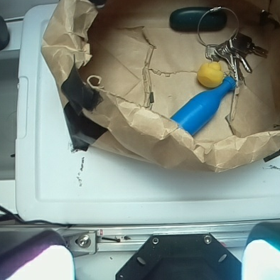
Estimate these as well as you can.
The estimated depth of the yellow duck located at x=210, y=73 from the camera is 278 millimetres.
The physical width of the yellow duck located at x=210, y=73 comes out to 33 millimetres.
